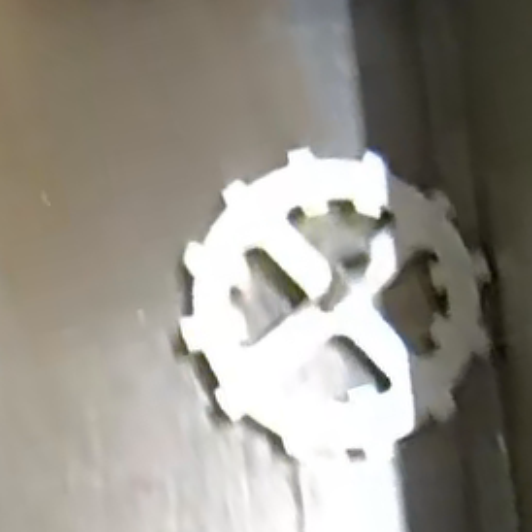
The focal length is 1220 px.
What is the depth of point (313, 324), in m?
0.49
